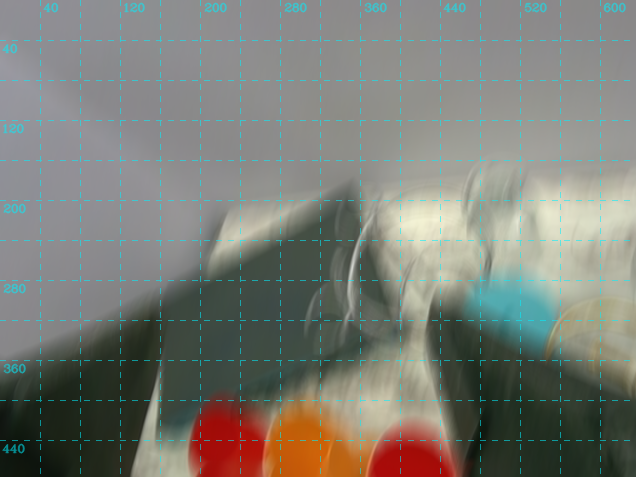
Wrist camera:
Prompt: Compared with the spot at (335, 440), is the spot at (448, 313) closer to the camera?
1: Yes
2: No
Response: 1

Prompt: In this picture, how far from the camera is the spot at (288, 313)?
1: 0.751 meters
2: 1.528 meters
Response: 1

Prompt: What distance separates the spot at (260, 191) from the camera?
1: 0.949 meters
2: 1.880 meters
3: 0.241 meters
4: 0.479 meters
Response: 1

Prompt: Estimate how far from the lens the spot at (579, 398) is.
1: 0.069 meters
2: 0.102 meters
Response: 1

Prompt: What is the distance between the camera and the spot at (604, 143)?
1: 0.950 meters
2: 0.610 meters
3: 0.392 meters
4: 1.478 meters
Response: 2

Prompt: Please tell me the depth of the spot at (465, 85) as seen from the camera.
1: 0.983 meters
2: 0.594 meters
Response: 2

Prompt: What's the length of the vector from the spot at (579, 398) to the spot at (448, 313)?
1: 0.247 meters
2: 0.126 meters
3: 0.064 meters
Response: 3

